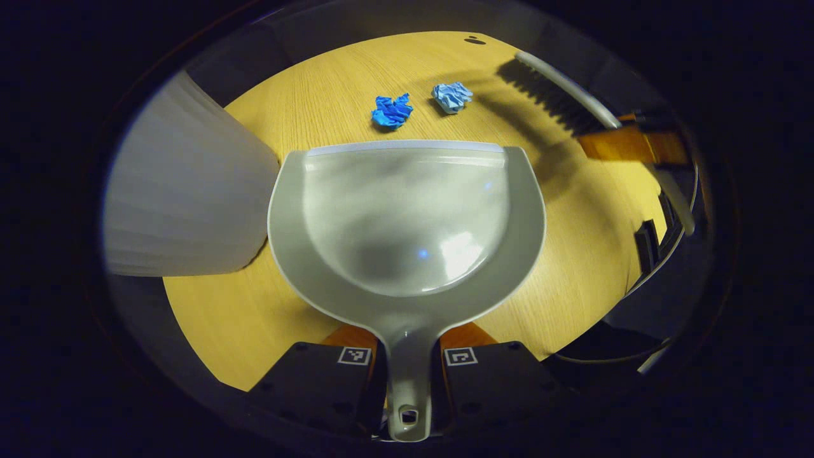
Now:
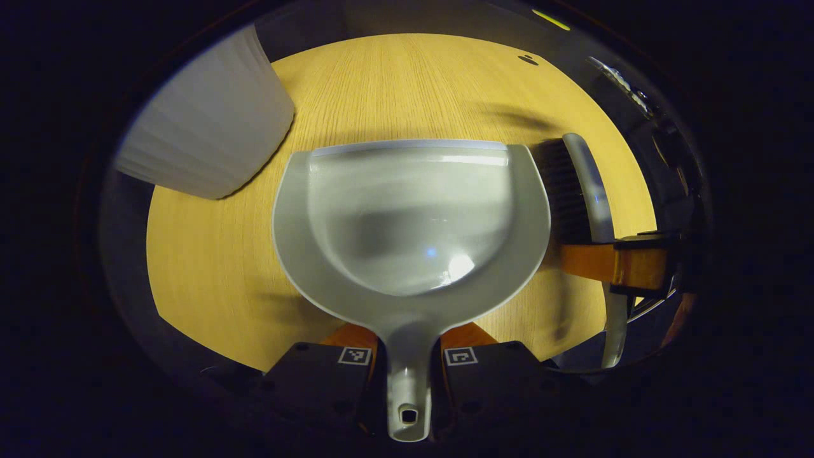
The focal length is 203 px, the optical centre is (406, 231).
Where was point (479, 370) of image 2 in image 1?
on the gripper
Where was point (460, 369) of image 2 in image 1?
on the gripper
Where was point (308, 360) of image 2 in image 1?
on the gripper
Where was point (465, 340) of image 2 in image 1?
on the gripper
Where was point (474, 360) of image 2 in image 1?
on the gripper
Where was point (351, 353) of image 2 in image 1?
on the gripper
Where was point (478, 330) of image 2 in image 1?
on the gripper
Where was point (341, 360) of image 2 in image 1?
on the gripper
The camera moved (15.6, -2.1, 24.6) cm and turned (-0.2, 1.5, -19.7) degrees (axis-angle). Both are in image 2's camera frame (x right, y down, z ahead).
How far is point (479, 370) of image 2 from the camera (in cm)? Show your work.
In image 1: it moves with the camera, so can't triangulate
Estimated depth ≈ 6.3 cm
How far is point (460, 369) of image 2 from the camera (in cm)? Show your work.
In image 1: it moves with the camera, so can't triangulate
Estimated depth ≈ 6.6 cm
